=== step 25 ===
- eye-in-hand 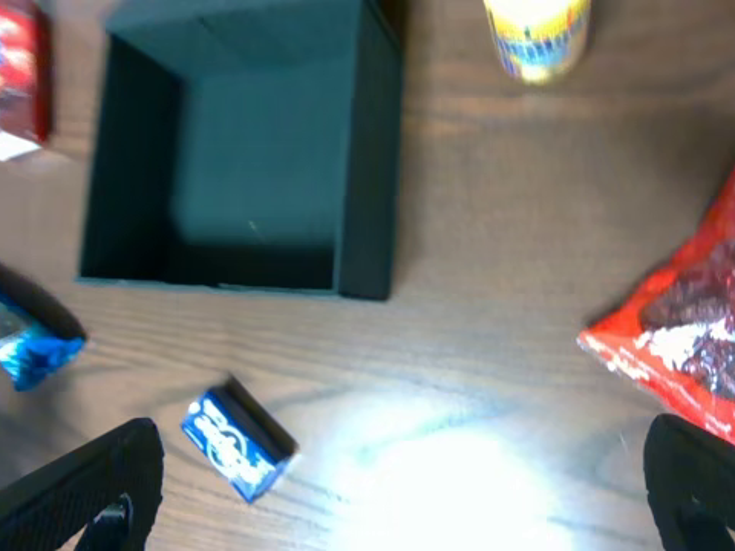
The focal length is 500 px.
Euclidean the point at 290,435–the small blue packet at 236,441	0.037 m
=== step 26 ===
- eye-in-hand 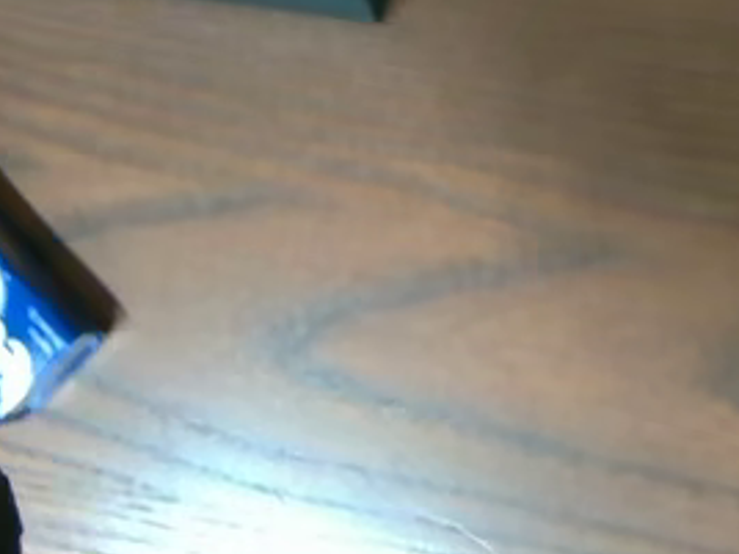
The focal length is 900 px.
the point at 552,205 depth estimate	0.277 m
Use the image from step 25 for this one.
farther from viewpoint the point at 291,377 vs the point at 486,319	the point at 291,377
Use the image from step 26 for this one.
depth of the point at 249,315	0.289 m
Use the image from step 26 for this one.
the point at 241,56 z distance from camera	0.294 m
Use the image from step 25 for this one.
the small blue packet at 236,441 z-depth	0.347 m
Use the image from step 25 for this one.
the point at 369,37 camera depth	0.299 m
